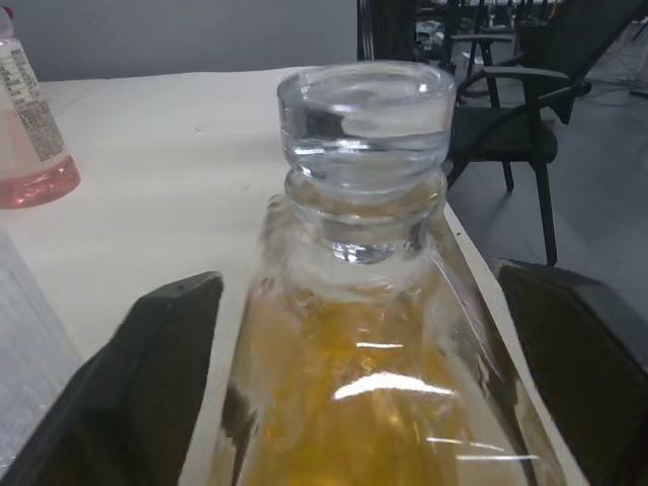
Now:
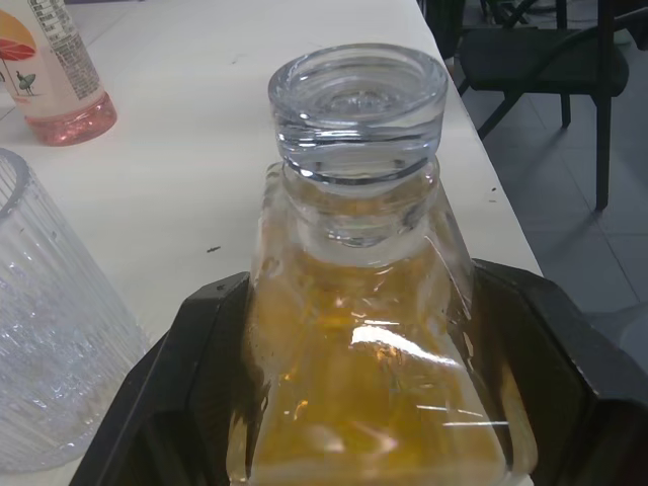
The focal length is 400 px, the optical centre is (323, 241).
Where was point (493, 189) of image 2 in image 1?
[459, 234]
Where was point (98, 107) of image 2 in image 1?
[61, 170]
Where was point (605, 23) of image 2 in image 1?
[532, 101]
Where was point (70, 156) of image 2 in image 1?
[27, 219]
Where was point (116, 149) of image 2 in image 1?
[78, 210]
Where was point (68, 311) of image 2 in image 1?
[21, 359]
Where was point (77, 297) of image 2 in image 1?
[33, 343]
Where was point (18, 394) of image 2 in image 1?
out of view
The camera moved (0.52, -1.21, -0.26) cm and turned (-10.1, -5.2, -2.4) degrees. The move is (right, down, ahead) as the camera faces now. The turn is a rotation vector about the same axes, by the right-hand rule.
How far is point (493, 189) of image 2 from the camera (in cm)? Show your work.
In image 1: (459, 234)
Lens distortion: small
Corrected for the turn = (459, 234) rotated by (10.1, 5.2, 2.4) degrees = (506, 168)
Parallax in y = 168 − 189 = -21 px
Pixels from centre = 168 − 241 = -73 px
Depth = (focal length × move down − pixels from centre × move ahead) / parallax = (400 × (-1.21) − (-73) × (-0.26)) / (-21) = (-484 − 18.98) / (-21) = -502.98 / (-21) = 24.0 cm
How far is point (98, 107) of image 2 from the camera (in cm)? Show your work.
In image 1: (61, 170)
Lens distortion: small
Corrected for the turn = (61, 170) rotated by (10.1, 5.2, 2.4) degrees = (103, 90)
Parallax in y = 90 − 107 = -17 px
Pixels from centre = 90 − 241 = -151 px
Depth = (focal length × move down − pixels from centre × move ahead) / parallax = (400 × (-1.21) − (-151) × (-0.26)) / (-17) = (-484 − 39.26) / (-17) = -523.26 / (-17) = 30.8 cm
